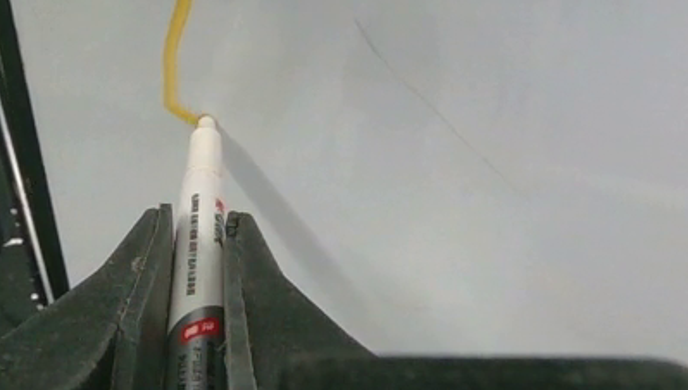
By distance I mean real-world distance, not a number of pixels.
<question>Work out how far the point at <637, 73> is from the point at <7, 239>. No need to be exact.</question>
<answer>About 247 mm.</answer>
<question>Work out how far the point at <161, 278> is from the point at <14, 356>. No need to be exact.</question>
<answer>About 37 mm.</answer>
<question>Work out how far the point at <649, 7> is from the point at <250, 7>. No need to be exact.</question>
<answer>About 83 mm.</answer>
<question>Estimate how far from the lens the point at <637, 73> is. No need to be exact.</question>
<answer>174 mm, roughly.</answer>
<question>Range to the point at <7, 239>? No need to be exact.</question>
<answer>Roughly 302 mm from the viewpoint.</answer>
<question>What's the distance from my viewpoint to the point at <250, 7>? No need to be exact.</question>
<answer>The camera is 162 mm from the point at <250, 7>.</answer>
<question>Distance of the point at <445, 377> from the lens? No need to be exact.</question>
<answer>Depth: 36 mm.</answer>
<question>how far away is the point at <14, 356> from the camera in this shot
No need to be exact.</question>
<answer>Roughly 76 mm from the viewpoint.</answer>
